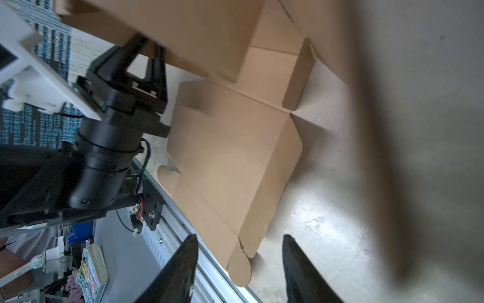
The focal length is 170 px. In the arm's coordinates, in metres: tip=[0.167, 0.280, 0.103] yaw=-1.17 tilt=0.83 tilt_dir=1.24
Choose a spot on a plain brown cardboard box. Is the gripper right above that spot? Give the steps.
Plain brown cardboard box: at (236, 144)
Going straight down, the gripper lands at: (300, 209)
Error right in the image ≈ -0.074 m
Error up in the image ≈ 0.062 m
Image right, in the arm's axes = (cos(yaw), sin(yaw)) = (cos(-1.17), sin(-1.17)) = (0.390, -0.921)
Image up, in the arm's axes = (-sin(yaw), cos(yaw)) = (0.921, 0.390)
Move = error right * image right + error up * image up = -0.074 * (0.390, -0.921) + 0.062 * (0.921, 0.390) = (0.028, 0.092) m
Goal = tip + move = (0.167, 0.280) + (0.028, 0.092) = (0.195, 0.372) m
Distance to move = sqrt(0.028^2 + 0.092^2) = 0.096 m
Lined up (within 0.02 m)? 0.096 >= 0.02, so no
